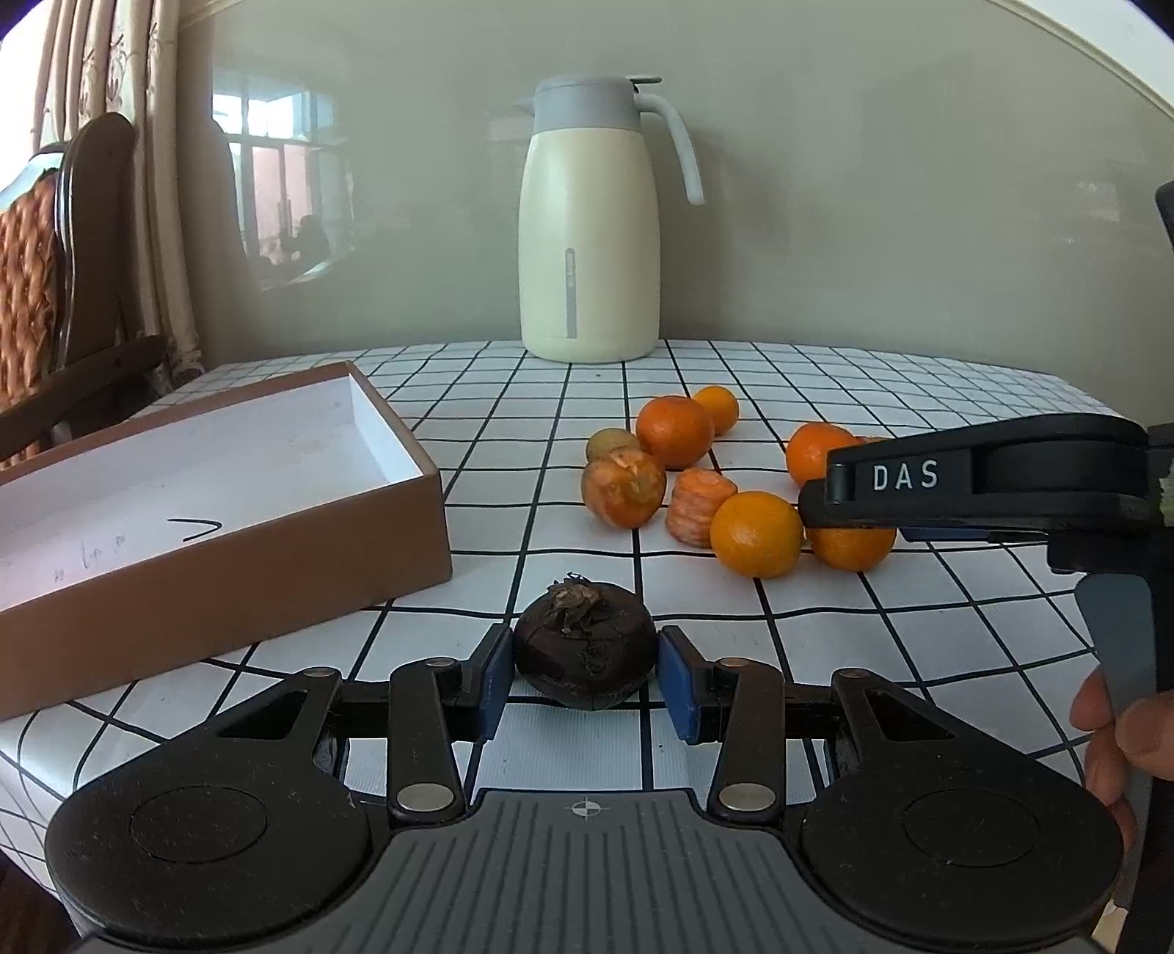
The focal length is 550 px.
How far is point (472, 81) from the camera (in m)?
0.46
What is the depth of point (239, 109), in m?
0.46
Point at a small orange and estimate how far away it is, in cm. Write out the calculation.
Position in the image: (756, 531)
Edge pixels: (756, 491), (756, 576)
Span in the image = 576 − 491 = 85 px
Actual span ≈ 3.3 cm
Depth = focal length × actual span / span in the image = 550 × 3.3 / 85 = 21.4 cm
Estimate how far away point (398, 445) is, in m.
0.24
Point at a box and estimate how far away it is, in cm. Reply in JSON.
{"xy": [303, 541], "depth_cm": 17.0}
